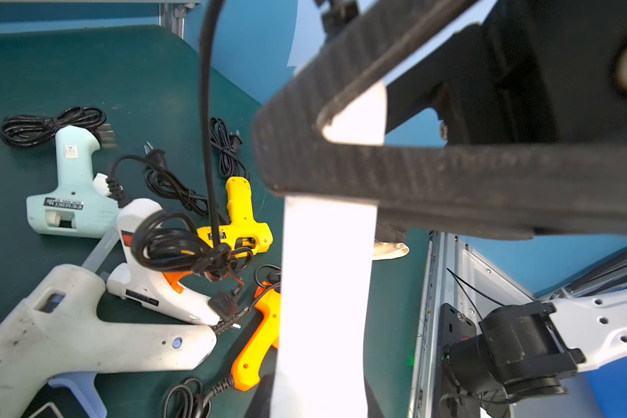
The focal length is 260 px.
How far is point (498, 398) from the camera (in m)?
0.334
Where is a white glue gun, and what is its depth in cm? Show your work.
Position in the image: (53, 337)
Endpoints: (43, 279), (92, 404)
Apparent size = √((92 − 43)² + (404 − 279)²) = 134 px
True size ≈ 9.5 cm
Distance from the camera = focal length × true size / apparent size = 260 × 9.5 / 134 = 18.4 cm
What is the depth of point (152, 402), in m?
0.213
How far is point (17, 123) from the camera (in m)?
0.272
